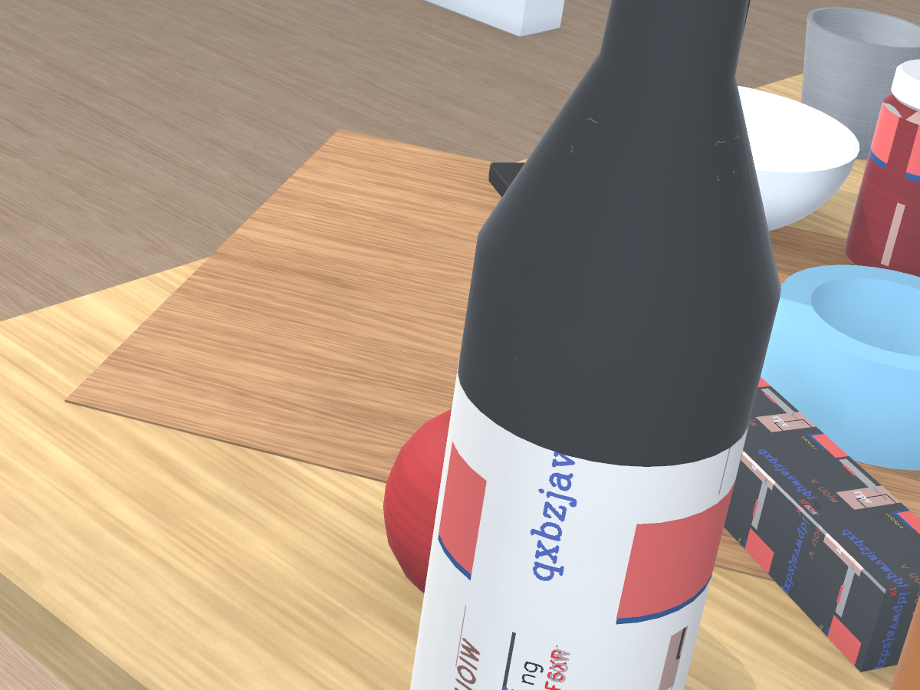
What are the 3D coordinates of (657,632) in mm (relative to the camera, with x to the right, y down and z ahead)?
(50, 74, 420)

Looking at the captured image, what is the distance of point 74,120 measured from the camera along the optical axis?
2.907m

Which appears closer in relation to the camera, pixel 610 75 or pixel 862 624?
pixel 610 75

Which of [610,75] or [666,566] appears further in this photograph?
[666,566]

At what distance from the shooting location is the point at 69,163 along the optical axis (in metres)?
2.736

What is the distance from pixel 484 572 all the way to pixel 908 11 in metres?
4.224

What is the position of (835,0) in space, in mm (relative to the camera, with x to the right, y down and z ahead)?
(998, -916, 4367)

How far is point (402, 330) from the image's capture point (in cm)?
76.2

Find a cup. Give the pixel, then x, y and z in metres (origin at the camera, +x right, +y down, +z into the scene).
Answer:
(855, 65), at (0.246, -0.174, 1.021)

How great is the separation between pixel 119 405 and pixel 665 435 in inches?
13.36

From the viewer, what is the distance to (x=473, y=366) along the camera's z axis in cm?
40.5

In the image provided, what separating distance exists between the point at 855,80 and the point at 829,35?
3.3cm

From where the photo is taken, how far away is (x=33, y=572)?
0.568m

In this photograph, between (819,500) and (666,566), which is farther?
(819,500)

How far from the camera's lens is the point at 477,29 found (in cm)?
371.0

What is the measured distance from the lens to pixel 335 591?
58.1 cm

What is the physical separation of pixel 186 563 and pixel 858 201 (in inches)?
18.12

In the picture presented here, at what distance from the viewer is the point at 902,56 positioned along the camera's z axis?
39.98 inches
